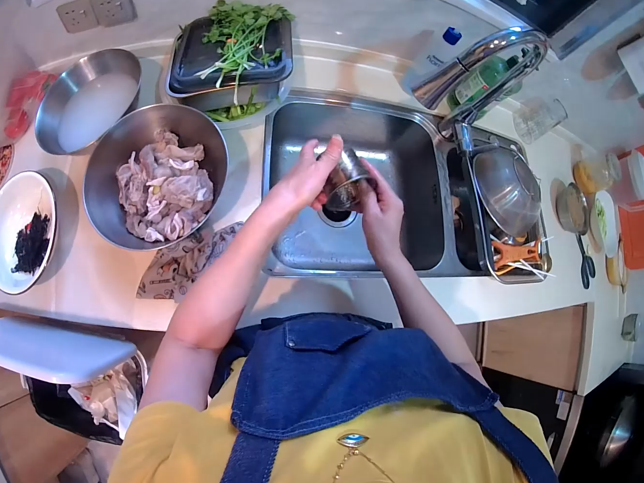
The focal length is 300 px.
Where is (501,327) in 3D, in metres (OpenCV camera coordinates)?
(0.878, 0.399, 1.203)

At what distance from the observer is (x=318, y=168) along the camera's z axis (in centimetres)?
33.0

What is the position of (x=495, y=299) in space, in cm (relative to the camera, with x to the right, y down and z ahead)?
(40.3, 12.8, 59.2)

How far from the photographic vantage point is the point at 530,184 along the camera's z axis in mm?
597

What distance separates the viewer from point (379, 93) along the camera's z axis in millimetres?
604

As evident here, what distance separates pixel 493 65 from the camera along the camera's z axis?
1.607 ft

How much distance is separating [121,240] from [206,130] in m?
0.232

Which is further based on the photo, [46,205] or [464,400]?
[46,205]

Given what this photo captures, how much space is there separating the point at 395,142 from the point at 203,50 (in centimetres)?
53.3

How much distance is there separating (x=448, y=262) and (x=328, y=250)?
0.304m

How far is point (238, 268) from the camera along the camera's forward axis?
312 mm

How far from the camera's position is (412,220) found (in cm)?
74.7

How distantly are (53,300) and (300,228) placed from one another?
59.7 cm

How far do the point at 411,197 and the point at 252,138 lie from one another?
1.440 feet

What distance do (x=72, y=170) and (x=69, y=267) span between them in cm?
20.1

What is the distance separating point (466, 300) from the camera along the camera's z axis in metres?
0.584

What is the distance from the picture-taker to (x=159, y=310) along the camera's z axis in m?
0.435

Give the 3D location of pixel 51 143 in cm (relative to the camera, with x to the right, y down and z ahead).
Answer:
(-49.0, -19.2, 35.1)

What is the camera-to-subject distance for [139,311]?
42.5 centimetres
